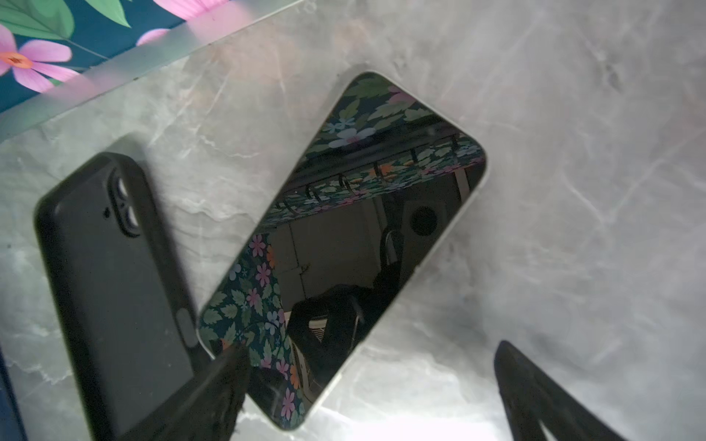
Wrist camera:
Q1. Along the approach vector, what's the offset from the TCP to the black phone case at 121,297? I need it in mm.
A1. 40 mm

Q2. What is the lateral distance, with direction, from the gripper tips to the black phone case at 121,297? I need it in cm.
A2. left: 13.2 cm

